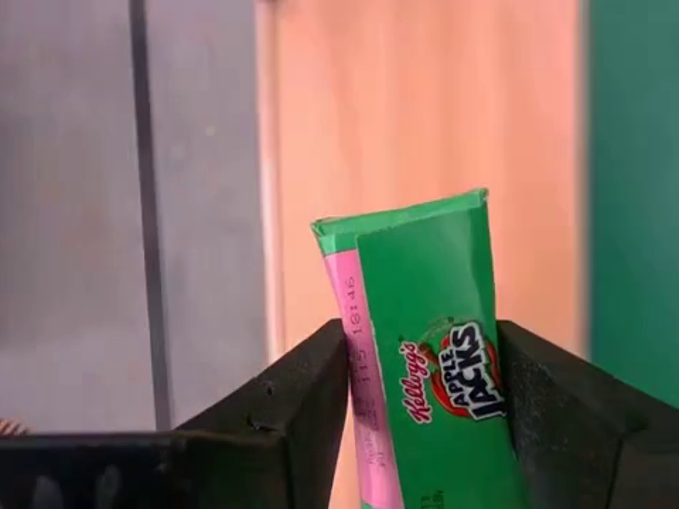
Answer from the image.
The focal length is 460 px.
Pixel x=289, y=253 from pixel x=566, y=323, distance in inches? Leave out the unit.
7.1

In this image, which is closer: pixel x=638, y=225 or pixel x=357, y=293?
pixel x=357, y=293

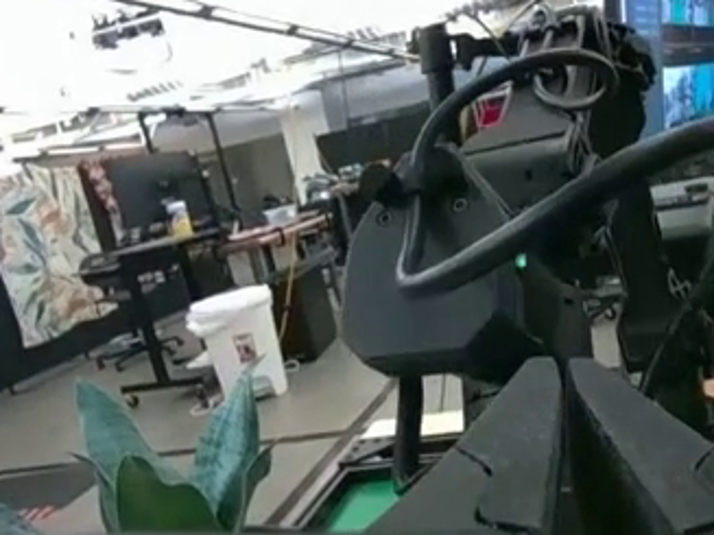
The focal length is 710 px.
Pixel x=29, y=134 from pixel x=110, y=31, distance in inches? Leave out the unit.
38.6

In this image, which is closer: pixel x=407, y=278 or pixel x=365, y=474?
pixel x=407, y=278

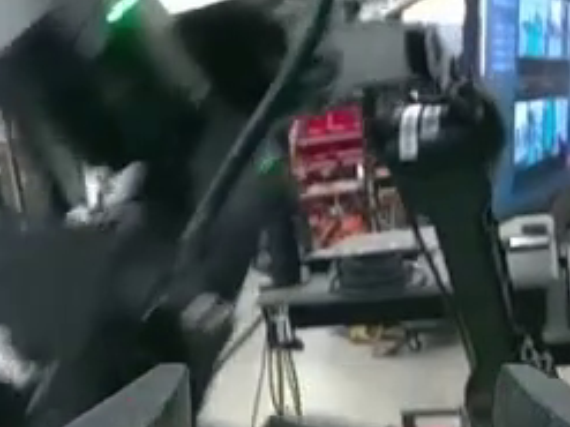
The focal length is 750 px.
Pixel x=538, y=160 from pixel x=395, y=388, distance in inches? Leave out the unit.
96.2

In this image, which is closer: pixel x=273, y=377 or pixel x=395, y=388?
pixel x=273, y=377

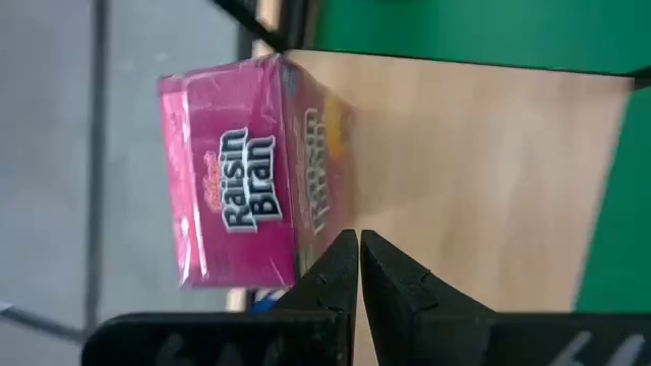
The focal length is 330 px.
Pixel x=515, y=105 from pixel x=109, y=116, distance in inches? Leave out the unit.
58.5

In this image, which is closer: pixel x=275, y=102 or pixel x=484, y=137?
pixel x=275, y=102

